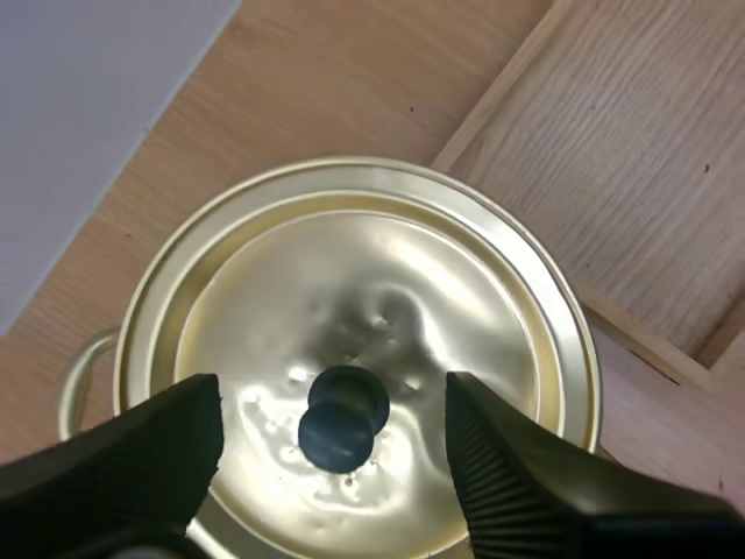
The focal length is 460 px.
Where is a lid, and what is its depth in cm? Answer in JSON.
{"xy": [376, 267], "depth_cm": 14.5}
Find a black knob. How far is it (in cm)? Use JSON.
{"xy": [347, 412], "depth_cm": 12.3}
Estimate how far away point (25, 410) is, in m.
0.25
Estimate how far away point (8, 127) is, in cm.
26.1
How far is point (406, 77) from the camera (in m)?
0.24
